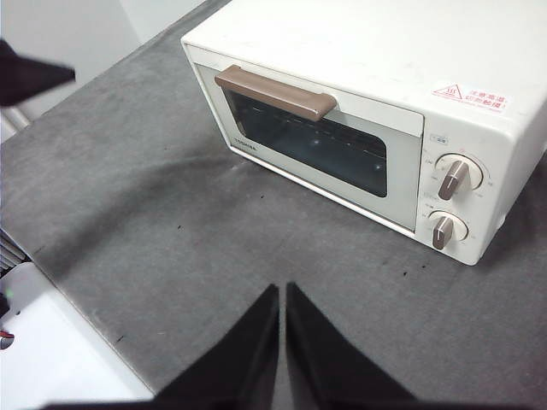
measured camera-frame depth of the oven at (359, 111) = 13 in
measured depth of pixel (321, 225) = 19 in
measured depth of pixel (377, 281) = 17 in
